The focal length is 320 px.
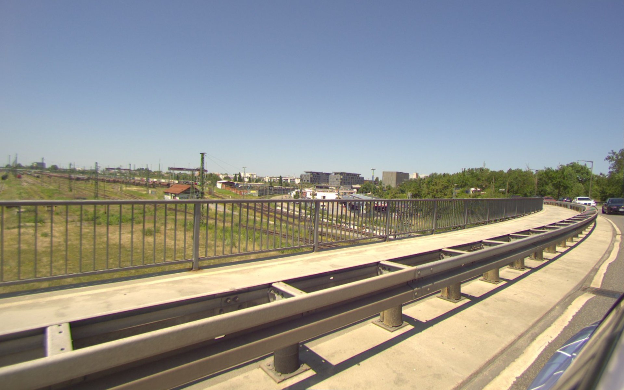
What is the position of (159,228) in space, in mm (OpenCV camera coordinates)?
(-24973, 6077, 54312)

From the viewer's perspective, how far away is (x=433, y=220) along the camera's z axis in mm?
9275

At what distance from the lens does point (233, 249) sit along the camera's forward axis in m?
43.7

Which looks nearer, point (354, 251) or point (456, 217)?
point (456, 217)

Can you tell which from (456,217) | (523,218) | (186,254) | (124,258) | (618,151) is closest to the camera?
(456,217)

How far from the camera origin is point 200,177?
201 ft

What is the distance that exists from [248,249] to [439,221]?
37.5m

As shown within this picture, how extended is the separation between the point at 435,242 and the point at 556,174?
269ft

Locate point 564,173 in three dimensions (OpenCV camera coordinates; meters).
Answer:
(55.48, -3.64, 69.75)

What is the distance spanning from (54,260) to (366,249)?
131ft

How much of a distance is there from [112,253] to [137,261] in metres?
5.84

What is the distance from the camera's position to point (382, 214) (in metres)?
7.54

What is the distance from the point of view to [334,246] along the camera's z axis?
50928mm

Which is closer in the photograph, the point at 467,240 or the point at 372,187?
the point at 467,240

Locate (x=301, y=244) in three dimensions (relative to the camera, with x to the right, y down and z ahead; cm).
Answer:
(-88, 739, 4630)

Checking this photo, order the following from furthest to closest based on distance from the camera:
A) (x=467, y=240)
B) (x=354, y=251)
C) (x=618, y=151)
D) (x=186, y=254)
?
(x=618, y=151) > (x=354, y=251) > (x=186, y=254) > (x=467, y=240)

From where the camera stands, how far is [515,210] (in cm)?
1549

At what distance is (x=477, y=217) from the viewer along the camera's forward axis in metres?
11.8

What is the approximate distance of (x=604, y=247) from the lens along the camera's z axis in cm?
877

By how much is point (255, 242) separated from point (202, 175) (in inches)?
818

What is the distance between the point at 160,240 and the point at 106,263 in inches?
514

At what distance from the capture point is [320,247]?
50105mm
